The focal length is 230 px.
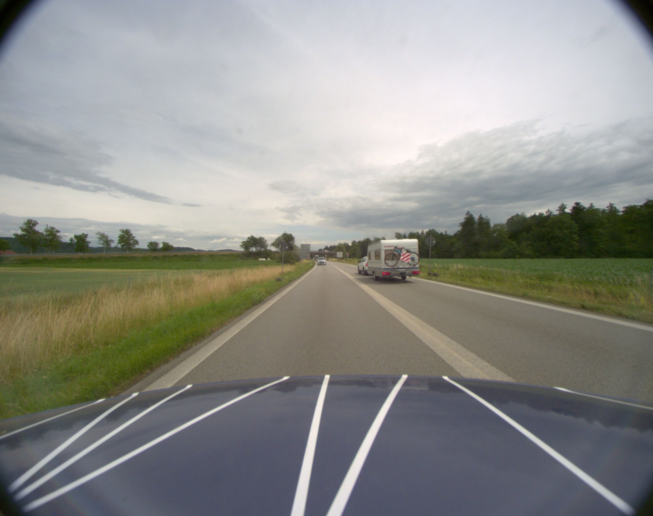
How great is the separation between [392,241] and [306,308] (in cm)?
535

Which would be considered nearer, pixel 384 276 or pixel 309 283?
pixel 384 276

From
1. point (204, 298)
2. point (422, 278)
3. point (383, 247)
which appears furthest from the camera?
point (383, 247)

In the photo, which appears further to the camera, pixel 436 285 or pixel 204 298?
pixel 436 285

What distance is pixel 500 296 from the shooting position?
28.3 ft

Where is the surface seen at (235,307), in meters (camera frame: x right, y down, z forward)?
(-3.07, 1.55, 7.60)

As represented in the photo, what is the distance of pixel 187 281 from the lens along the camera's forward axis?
14.9 metres

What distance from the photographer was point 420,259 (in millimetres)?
10183

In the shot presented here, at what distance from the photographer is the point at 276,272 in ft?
77.7

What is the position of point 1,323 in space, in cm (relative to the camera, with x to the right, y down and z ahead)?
(-889, 171, 625)

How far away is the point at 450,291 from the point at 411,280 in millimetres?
1701

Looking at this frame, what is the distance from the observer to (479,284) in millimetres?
14682

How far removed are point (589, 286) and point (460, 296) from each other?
33.9ft

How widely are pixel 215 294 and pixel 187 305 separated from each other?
2.16m

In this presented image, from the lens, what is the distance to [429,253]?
1074cm

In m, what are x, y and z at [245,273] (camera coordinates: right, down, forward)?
(-8.92, 1.45, 24.92)

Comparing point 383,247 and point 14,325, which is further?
point 383,247

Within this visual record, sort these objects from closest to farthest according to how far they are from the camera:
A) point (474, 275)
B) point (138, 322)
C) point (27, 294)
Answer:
point (138, 322) → point (27, 294) → point (474, 275)

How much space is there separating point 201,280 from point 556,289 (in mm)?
22309

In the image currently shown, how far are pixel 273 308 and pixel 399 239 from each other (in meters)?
6.63

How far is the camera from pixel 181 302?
8355mm

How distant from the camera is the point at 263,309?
25.7 feet

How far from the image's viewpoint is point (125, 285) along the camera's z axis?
51.2ft
